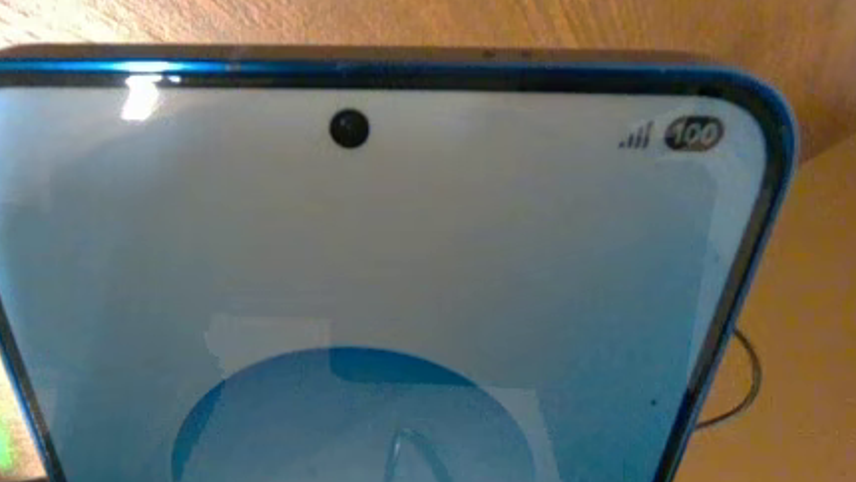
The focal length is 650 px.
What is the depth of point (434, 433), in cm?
7.4
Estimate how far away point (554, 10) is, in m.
0.266
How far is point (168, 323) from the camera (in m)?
0.066
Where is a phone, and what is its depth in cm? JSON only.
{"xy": [361, 271], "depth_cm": 6.3}
